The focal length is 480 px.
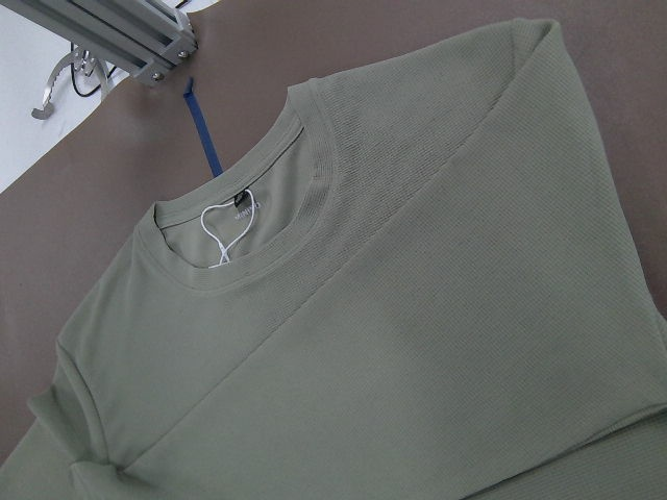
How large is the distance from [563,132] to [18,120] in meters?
0.766

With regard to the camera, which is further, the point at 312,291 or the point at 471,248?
the point at 312,291

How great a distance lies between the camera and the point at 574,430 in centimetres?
27.2

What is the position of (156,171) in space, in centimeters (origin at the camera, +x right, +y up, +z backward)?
(-16.4, 7.1, -44.4)

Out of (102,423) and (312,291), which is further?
(102,423)

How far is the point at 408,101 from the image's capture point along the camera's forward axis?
34.3cm

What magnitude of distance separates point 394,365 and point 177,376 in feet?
0.635

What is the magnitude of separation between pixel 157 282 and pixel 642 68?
39.2cm

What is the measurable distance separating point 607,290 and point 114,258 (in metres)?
0.408

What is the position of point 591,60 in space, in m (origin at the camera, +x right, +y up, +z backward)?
(0.158, 0.116, -0.296)

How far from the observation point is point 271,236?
1.244ft

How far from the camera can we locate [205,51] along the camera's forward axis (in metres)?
0.432

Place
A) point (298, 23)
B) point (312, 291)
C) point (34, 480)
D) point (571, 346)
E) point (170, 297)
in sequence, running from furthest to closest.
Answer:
point (34, 480)
point (170, 297)
point (298, 23)
point (312, 291)
point (571, 346)

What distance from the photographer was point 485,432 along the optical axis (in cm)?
29.2

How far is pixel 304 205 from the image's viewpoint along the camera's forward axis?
369mm

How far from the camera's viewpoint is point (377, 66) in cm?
35.6

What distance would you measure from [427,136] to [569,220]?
0.107m

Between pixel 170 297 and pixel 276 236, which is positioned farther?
pixel 170 297

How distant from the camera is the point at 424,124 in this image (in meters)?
0.336

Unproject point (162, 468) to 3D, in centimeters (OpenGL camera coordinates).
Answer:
(-14.4, -18.4, -40.2)

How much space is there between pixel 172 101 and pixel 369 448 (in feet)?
1.122

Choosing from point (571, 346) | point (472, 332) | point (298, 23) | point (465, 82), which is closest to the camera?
point (571, 346)

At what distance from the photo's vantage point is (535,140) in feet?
0.987
